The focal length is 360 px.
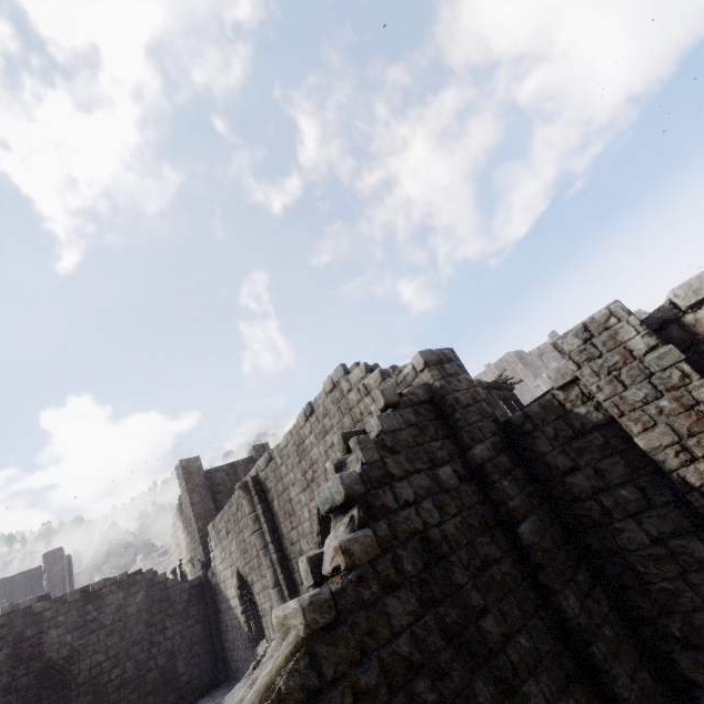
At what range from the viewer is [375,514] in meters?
5.13

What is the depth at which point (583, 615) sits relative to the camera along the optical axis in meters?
5.53

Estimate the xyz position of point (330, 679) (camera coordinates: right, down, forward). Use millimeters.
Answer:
(-224, 3394, 3669)

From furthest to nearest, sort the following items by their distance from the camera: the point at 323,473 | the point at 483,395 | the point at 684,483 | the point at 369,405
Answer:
the point at 323,473 > the point at 369,405 > the point at 483,395 > the point at 684,483

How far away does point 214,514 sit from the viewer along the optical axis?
71.8 feet

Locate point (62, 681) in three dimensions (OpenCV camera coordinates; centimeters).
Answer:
(-1728, 1974, 2120)

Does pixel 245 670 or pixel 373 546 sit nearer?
pixel 373 546

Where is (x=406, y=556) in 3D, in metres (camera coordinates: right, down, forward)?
(0.77, 2.89, 4.97)

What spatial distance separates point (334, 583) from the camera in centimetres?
442

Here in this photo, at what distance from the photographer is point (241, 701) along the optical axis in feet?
11.9

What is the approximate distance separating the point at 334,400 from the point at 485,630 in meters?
6.37

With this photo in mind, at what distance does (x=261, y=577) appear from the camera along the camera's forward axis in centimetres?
1447

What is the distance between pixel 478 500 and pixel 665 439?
10.1 ft

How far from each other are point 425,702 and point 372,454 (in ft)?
9.51

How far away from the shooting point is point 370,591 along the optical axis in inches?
175

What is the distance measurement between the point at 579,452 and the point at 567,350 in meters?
1.93

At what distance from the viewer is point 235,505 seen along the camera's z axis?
16.0m

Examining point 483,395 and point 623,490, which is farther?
point 483,395

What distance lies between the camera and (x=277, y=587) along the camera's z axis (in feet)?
41.1

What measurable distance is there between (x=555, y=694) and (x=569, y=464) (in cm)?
342

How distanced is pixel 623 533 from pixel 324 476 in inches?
286

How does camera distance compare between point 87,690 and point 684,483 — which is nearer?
point 684,483

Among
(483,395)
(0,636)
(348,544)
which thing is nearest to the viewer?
(348,544)
